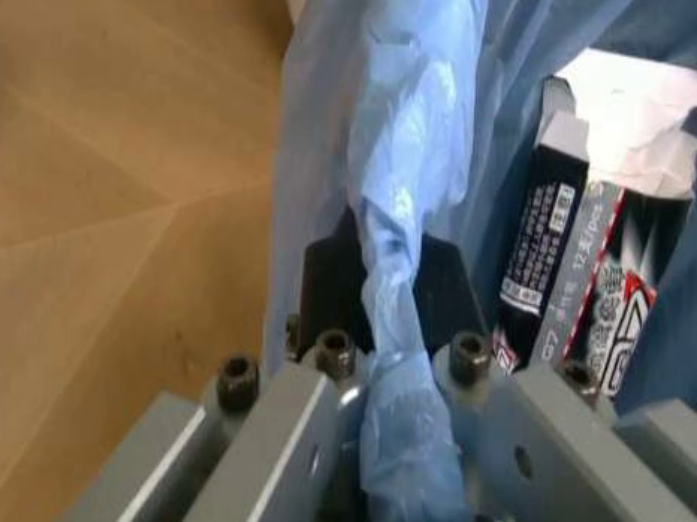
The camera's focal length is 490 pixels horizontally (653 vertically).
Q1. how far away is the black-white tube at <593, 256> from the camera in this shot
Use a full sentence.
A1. In this image, the depth of the black-white tube at <593, 256> is roughly 19.4 centimetres.

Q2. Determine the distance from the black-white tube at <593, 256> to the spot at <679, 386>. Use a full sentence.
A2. The vector from the black-white tube at <593, 256> to the spot at <679, 386> has a length of 6.7 centimetres.

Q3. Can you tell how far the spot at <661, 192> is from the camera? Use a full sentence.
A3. The camera sees the spot at <661, 192> at a depth of 19.2 centimetres.

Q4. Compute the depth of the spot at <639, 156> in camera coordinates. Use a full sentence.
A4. In camera coordinates, the spot at <639, 156> has a depth of 19.0 centimetres.

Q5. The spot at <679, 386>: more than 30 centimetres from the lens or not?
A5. no

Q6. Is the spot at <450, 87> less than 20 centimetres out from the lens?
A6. yes

